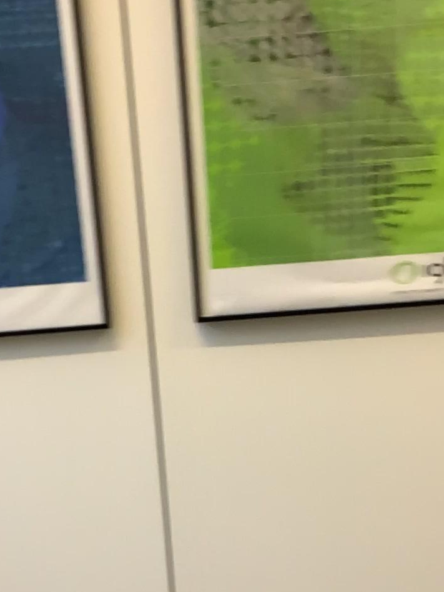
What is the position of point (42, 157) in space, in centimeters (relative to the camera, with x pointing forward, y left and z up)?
(190, 34, 26)

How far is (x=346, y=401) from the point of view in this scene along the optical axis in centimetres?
209

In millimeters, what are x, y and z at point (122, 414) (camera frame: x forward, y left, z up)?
(2073, 208, -248)

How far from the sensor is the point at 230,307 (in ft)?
6.58

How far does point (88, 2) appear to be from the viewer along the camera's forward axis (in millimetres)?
1828

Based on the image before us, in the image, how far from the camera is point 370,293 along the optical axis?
2.00m

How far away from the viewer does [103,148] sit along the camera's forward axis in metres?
1.91

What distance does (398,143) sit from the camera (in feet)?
6.30

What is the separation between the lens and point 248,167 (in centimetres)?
192

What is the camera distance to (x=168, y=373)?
205 cm

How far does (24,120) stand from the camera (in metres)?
1.87

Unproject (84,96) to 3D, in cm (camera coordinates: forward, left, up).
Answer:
(187, 26, 37)
